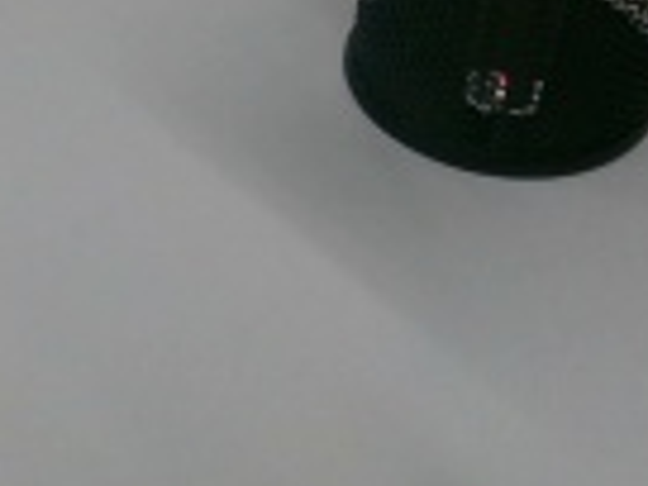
**Question:** Find the distance between the surface at <92, 307> and the camera.
(A) 23.4 cm (B) 43.9 cm (C) 82.4 cm
**Answer:** (A)

**Question:** Kindly provide the distance between the surface at <364, 273> and the surface at <97, 2>.
(A) 12.8 cm (B) 19.5 cm
**Answer:** (A)

**Question:** In this picture, how far from the camera is the surface at <226, 26>?
(A) 31.0 cm (B) 64.7 cm
**Answer:** (A)

**Question:** Camera-to-surface at <512, 340> range?
(A) 56.9 cm (B) 37.0 cm (C) 15.6 cm (D) 24.0 cm
**Answer:** (D)

**Question:** need distance the surface at <512, 340> to the surface at <92, 307>
(A) 15.0 cm (B) 5.9 cm (C) 9.4 cm
**Answer:** (C)

